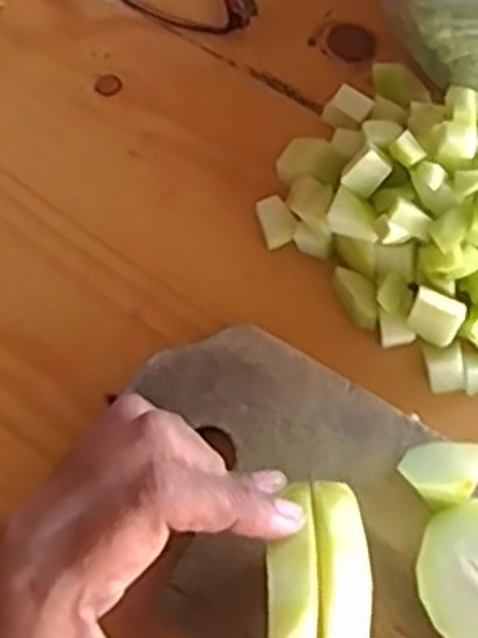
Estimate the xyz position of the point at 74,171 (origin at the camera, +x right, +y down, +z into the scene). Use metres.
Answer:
(-0.069, -0.063, 0.393)

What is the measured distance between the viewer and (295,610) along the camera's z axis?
0.886 feet

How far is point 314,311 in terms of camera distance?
35.9 cm

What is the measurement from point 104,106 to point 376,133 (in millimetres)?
131

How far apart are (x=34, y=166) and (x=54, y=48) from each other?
58mm

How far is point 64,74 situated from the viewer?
407mm

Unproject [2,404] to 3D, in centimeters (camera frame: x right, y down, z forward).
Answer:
(-8.8, 3.0, 36.9)

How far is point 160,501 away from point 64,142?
19.2cm

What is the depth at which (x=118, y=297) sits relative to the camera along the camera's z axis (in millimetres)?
373

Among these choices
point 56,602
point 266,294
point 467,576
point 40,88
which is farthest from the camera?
point 40,88

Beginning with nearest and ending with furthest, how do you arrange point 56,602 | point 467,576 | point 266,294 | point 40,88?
point 56,602
point 467,576
point 266,294
point 40,88

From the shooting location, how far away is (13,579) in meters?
0.266

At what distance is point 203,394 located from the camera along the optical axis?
34.1cm

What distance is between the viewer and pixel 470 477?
300mm

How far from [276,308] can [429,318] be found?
64 millimetres

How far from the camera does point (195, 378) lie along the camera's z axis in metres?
0.342

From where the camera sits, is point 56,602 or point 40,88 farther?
point 40,88

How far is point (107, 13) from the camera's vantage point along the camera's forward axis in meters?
0.408

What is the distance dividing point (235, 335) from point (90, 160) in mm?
109

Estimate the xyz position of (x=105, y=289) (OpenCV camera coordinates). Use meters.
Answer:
(-0.052, -0.013, 0.373)

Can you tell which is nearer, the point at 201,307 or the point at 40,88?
the point at 201,307

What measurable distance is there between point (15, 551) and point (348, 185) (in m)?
0.158

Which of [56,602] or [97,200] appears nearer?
[56,602]
